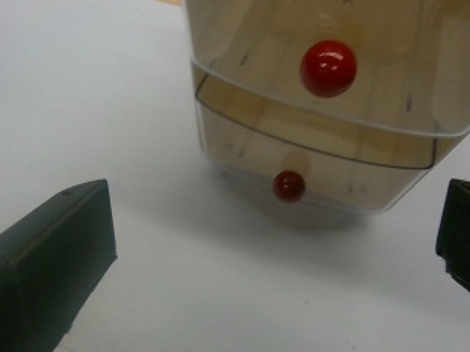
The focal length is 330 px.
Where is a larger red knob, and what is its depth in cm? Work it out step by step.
Position in the image: (328, 67)
Edges: (328, 41), (328, 97)
Apparent size = 97 - 41 = 56 px
Physical size ~ 1.7 cm
Depth = focal length * physical size / apparent size = 330 * 1.7 / 56 = 10.0 cm
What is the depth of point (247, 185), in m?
0.237
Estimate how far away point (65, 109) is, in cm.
26.6
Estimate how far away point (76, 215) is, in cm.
7.2
